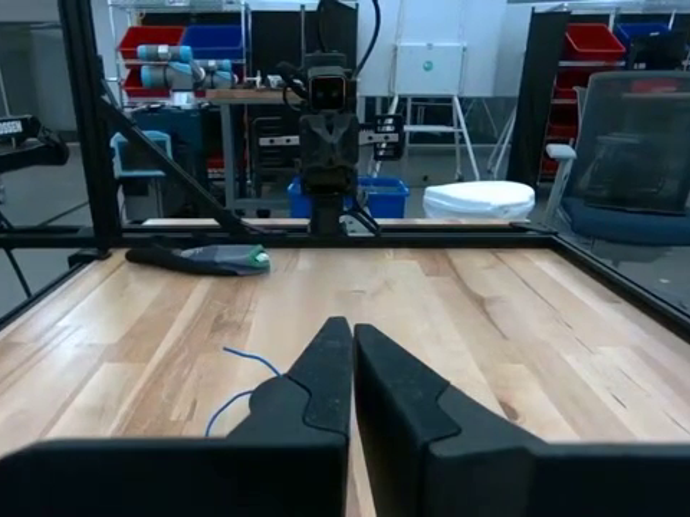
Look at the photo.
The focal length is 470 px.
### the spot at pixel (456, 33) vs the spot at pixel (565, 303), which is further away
spot at pixel (456, 33)

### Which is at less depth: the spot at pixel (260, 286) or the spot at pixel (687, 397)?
spot at pixel (687, 397)

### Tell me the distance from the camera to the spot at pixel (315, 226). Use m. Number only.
0.76

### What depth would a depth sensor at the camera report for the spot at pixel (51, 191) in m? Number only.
4.11

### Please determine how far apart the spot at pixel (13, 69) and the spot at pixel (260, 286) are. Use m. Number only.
5.67

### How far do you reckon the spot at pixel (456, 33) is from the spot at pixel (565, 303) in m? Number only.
4.82

